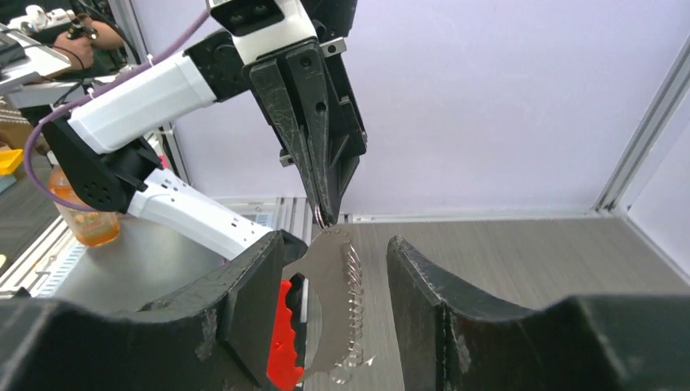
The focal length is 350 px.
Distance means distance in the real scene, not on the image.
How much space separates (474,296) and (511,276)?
65.9 cm

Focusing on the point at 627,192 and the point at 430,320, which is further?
the point at 627,192

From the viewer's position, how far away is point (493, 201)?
0.868m

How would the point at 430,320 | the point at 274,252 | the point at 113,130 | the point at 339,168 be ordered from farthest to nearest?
the point at 113,130 → the point at 339,168 → the point at 274,252 → the point at 430,320

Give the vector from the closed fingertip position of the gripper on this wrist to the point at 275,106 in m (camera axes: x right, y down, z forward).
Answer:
(-0.044, -0.085, 0.104)

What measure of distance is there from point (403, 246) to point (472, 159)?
0.728 meters

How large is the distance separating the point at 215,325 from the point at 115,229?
31.91 inches

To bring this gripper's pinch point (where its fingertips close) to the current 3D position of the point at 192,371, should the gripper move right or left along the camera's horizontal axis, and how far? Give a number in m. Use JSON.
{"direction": "left", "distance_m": 0.022}

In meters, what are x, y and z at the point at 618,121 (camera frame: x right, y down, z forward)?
(0.594, -0.167, 0.743)

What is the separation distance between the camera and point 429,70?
0.672m

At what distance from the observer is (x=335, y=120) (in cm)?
27.6

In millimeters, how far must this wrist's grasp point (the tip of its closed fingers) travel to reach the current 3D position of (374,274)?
541

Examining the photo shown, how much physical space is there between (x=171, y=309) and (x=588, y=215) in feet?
3.122

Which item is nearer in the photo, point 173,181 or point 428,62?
point 173,181

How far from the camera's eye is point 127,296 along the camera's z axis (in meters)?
0.629

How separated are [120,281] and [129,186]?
0.324 meters

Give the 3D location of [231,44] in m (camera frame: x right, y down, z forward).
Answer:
(-0.098, -0.139, 0.313)

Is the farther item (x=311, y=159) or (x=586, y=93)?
(x=586, y=93)

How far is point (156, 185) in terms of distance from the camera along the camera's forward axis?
45.3 centimetres

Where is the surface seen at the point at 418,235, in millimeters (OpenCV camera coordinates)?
(167, 75, 756)

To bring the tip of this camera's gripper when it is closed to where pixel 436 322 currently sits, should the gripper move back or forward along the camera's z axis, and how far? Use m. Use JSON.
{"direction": "back", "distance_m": 0.077}

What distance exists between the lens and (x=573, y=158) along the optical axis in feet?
2.611

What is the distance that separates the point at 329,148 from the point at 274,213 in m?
0.564

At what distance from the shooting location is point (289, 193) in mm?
844

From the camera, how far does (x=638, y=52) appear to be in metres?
0.658

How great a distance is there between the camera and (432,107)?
28.25 inches

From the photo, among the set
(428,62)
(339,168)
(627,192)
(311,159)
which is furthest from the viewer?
(627,192)
